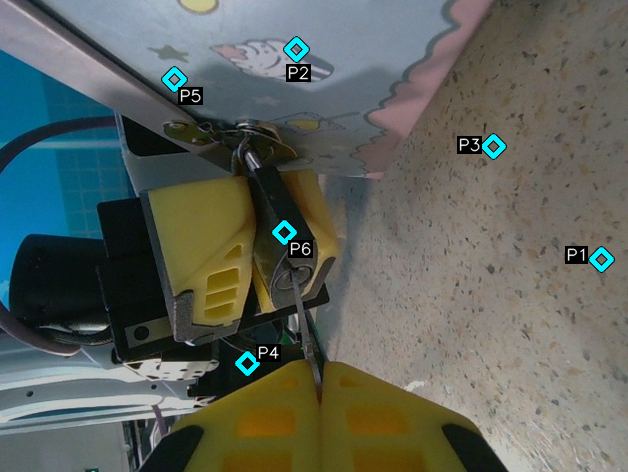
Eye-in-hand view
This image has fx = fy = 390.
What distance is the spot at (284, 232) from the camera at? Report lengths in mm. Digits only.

94

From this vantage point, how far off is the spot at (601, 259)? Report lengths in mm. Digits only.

89

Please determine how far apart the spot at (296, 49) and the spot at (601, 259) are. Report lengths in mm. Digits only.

83

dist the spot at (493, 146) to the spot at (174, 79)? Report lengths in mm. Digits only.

100

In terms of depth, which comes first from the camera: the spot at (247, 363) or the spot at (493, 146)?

spot at (493, 146)

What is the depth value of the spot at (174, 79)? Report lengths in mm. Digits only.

80

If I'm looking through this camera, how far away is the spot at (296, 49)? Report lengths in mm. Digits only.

69

